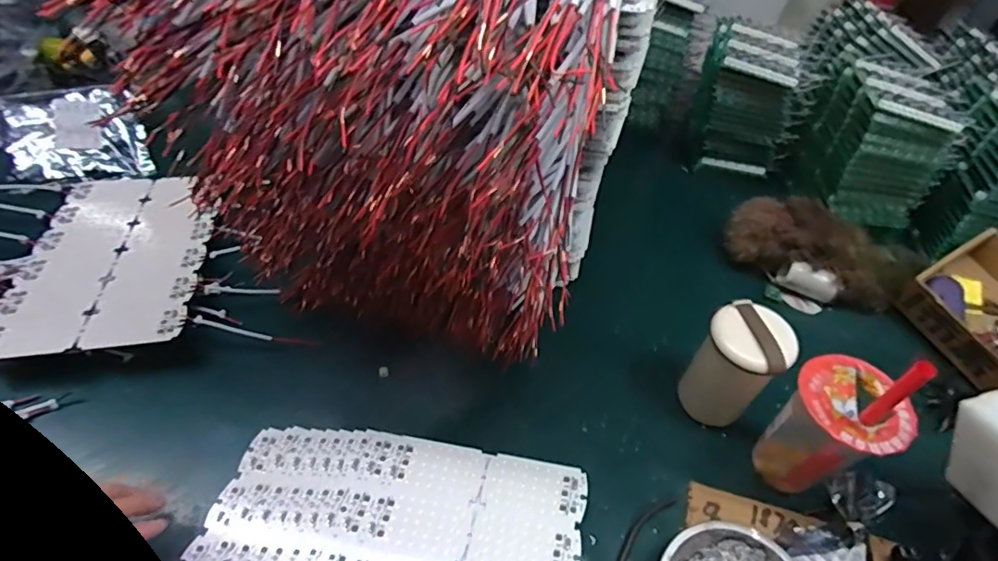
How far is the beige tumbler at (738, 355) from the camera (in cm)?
53.5
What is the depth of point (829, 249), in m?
0.650
